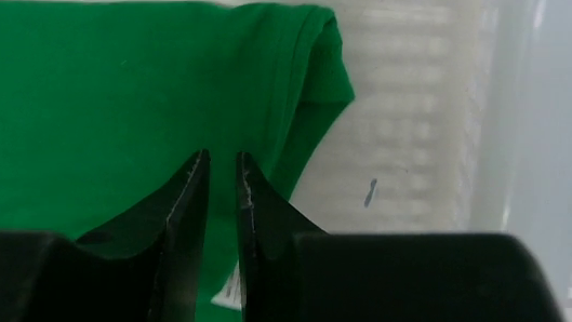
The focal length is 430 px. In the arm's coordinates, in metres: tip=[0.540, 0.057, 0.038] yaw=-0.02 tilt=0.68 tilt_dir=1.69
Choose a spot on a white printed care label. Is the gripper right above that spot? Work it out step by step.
White printed care label: at (228, 298)
Spot straight below the gripper: (227, 150)
Error right in the picture ≈ 0.000 m
Error up in the picture ≈ -0.067 m
Picture right, in the arm's axes = (cos(yaw), sin(yaw)) = (cos(-0.02), sin(-0.02)) = (1.000, -0.020)
Picture up, in the arm's axes = (-sin(yaw), cos(yaw)) = (0.020, 1.000)
Move = error right × picture right + error up × picture up = 0.000 × (1.000, -0.020) + (-0.067) × (0.020, 1.000) = (-0.001, -0.067) m
Goal = tip + move = (0.540, 0.057) + (-0.001, -0.067) = (0.539, -0.010) m
Distance to move = √((-0.001)² + (-0.067)²) = 0.067 m
Lined up (within 0.02 m)? 0.067 ≥ 0.02, so no
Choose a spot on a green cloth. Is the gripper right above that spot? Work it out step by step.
Green cloth: at (42, 115)
Spot straight below the gripper: (227, 150)
Error right in the picture ≈ -0.075 m
Error up in the picture ≈ 0.011 m
Picture right, in the arm's axes = (cos(yaw), sin(yaw)) = (cos(-0.02), sin(-0.02)) = (1.000, -0.020)
Picture up, in the arm's axes = (-sin(yaw), cos(yaw)) = (0.020, 1.000)
Move = error right × picture right + error up × picture up = -0.075 × (1.000, -0.020) + 0.011 × (0.020, 1.000) = (-0.075, 0.012) m
Goal = tip + move = (0.540, 0.057) + (-0.075, 0.012) = (0.465, 0.069) m
Distance to move = √((-0.075)² + 0.012²) = 0.076 m
Lined up (within 0.02 m)? 0.076 ≥ 0.02, so no
